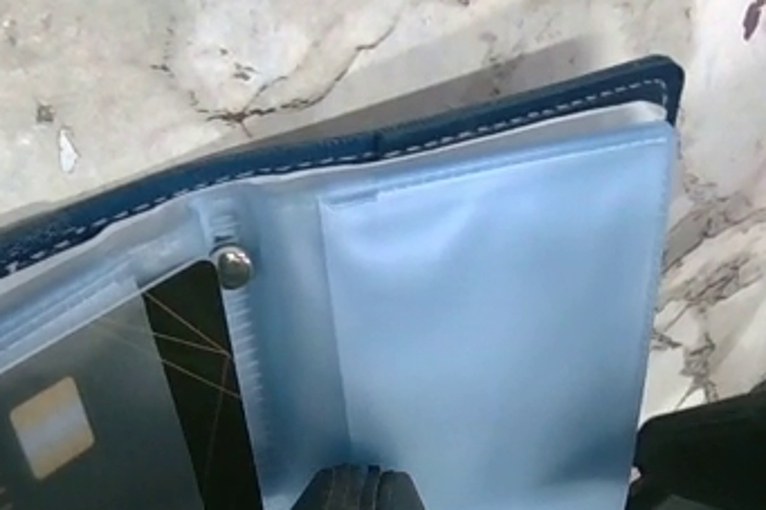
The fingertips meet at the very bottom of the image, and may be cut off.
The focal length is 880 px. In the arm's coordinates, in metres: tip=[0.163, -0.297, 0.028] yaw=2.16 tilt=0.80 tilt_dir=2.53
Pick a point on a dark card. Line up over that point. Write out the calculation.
Dark card: pixel (75, 493)
Where the gripper would land: (304, 447)
Gap right in the image: about -0.045 m
Gap up in the image: about 0.028 m, after correcting for the viewing angle (in raw pixels, the point is below the landing spot)
Image right, in the arm's axes = (cos(yaw), sin(yaw)) = (cos(2.16), sin(2.16)) = (-0.556, 0.831)
Image up, in the arm's axes = (-sin(yaw), cos(yaw)) = (-0.831, -0.556)
Move = gap right * image right + gap up * image up = -0.045 * (-0.556, 0.831) + 0.028 * (-0.831, -0.556) = (0.002, -0.053) m
Goal = tip + move = (0.163, -0.297) + (0.002, -0.053) = (0.165, -0.350) m
Length of the move = sqrt(0.002^2 + (-0.053)^2) = 0.053 m
Lined up before the move (within 0.02 m)? 0.053 >= 0.02, so no
